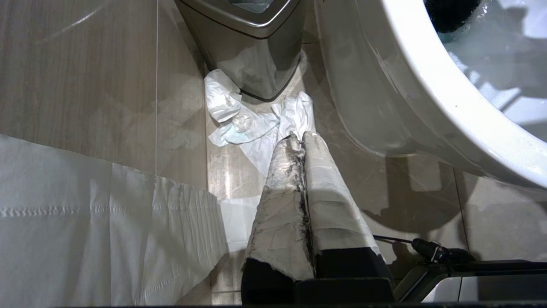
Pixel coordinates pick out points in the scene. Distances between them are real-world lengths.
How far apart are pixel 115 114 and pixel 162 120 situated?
0.379 ft

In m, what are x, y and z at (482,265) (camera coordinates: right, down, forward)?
(0.342, 0.176, 0.451)

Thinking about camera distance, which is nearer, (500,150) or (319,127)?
(500,150)

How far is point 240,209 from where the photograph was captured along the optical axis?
0.564m

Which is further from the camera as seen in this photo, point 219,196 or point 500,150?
point 219,196

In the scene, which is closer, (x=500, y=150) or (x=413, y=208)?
(x=500, y=150)

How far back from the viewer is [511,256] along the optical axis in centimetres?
63.7

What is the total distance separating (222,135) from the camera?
61.3 centimetres

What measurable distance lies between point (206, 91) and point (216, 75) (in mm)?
42

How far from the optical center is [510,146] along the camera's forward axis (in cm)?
24.1

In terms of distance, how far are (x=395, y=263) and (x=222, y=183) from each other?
423mm

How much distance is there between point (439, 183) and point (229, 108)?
529mm

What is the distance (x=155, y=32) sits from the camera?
1.259 ft

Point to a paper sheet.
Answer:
(85,222)

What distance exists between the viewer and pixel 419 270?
0.479m

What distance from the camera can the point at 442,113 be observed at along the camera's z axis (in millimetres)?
253

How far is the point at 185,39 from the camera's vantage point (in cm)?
53.0

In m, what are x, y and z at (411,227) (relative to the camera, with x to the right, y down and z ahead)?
(0.317, 0.161, 0.638)
